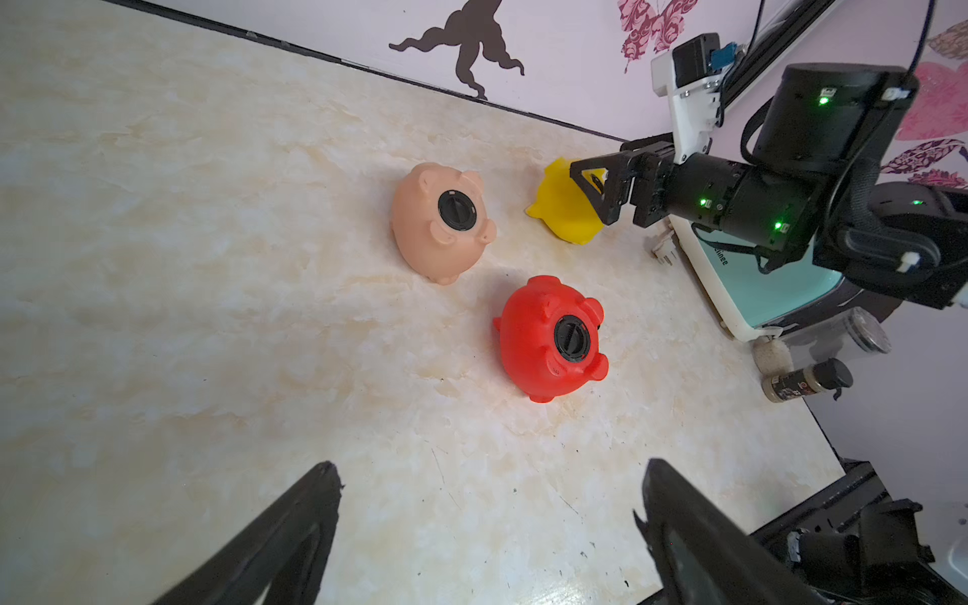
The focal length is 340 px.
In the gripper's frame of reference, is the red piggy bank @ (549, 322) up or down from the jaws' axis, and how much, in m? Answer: down: 0.083 metres
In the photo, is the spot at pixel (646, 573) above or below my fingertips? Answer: below
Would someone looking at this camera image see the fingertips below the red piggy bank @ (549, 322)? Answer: yes
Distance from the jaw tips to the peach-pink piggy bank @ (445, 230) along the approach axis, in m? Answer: 0.257 metres
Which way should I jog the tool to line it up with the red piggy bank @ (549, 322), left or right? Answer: right
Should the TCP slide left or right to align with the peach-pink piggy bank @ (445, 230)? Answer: left
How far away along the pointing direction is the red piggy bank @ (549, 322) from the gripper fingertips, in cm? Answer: 21.1 centimetres
